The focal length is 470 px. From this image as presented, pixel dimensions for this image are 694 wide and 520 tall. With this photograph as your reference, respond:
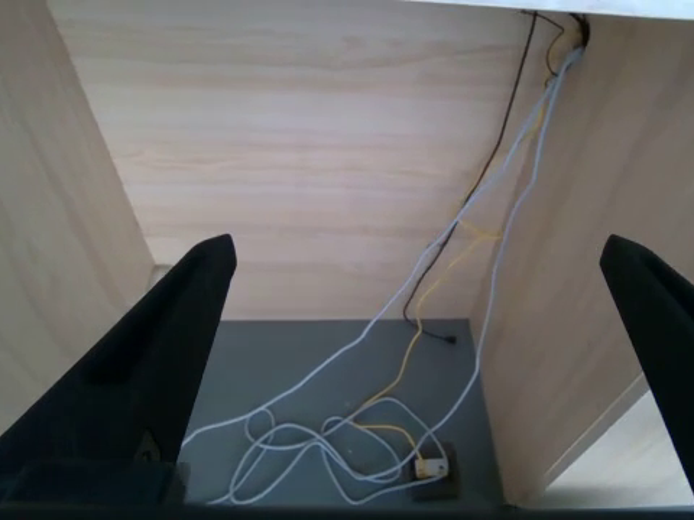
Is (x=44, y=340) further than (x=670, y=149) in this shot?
Yes

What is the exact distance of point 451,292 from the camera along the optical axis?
1098mm

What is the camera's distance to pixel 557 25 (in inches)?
26.39

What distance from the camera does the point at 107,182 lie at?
2.728 ft

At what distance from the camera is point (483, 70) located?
729mm

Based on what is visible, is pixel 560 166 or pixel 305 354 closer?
pixel 560 166

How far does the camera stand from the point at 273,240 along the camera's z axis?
984mm

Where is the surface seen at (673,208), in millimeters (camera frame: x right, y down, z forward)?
(344, -54, 487)

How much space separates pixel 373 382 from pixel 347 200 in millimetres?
414

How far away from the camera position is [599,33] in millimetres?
627

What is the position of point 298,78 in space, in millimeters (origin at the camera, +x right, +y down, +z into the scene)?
(-71, -272, 747)

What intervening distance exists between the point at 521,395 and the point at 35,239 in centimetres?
78.5

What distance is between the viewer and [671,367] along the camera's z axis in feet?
0.306

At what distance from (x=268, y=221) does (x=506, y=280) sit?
1.560ft

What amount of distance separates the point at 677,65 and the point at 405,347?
77.8cm

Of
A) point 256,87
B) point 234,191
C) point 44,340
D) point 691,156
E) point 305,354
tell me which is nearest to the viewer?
point 691,156

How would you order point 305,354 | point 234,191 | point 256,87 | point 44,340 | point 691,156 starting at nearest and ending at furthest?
point 691,156
point 44,340
point 256,87
point 234,191
point 305,354

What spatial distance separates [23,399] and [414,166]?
65.4 centimetres

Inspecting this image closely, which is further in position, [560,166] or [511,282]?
[511,282]

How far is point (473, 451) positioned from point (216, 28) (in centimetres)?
88.8

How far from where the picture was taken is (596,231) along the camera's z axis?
62.5 centimetres

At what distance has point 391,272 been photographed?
1.053 meters

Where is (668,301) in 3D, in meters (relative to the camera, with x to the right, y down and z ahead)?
(0.067, 0.009, 0.096)
